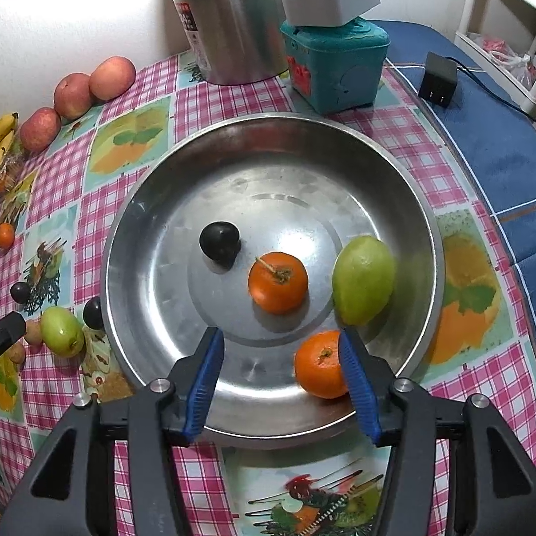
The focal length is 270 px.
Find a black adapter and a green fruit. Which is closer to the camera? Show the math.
Black adapter: at (439, 81), depth ≈ 20.1 cm
Green fruit: at (365, 268), depth ≈ 14.8 cm
Compare the depths: 14.8 < 20.1
Closer: green fruit
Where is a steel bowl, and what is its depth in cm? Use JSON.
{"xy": [301, 186], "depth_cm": 20.8}
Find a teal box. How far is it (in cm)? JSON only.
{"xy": [335, 63], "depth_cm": 17.3}
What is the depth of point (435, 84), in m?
0.206
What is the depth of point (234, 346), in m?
0.178
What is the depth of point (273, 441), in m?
0.126
